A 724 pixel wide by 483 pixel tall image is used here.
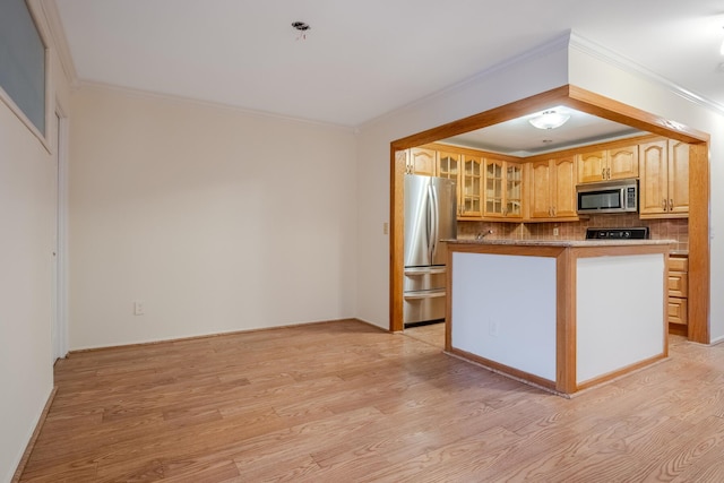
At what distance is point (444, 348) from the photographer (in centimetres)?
360

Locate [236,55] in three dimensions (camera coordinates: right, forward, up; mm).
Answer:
(-932, 2898, 1384)

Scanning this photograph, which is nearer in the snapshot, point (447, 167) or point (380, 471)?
point (380, 471)

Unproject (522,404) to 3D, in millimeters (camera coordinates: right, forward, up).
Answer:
(1001, 2432, -1019)

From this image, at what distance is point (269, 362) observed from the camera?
322 cm

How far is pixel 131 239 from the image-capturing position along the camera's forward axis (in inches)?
142

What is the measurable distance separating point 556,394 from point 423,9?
2566mm

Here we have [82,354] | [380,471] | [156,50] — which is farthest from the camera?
[82,354]

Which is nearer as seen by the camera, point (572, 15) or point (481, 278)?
point (572, 15)

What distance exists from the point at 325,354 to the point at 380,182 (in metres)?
2.04

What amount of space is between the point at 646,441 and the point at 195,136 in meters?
4.22

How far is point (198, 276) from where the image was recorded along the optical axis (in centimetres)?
392

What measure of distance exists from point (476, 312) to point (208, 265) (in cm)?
265

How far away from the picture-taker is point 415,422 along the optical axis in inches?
86.2

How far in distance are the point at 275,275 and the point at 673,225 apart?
4733mm

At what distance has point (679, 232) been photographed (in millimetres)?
4586

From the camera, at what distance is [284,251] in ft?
14.4

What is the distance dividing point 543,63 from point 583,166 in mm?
3063

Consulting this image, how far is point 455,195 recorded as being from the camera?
4.87 metres

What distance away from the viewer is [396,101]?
12.8 feet

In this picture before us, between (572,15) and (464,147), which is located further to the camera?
(464,147)

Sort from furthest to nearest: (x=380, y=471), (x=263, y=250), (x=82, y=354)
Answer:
(x=263, y=250) → (x=82, y=354) → (x=380, y=471)

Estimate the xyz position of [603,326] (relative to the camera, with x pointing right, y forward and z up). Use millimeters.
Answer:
(1740, 2801, -611)
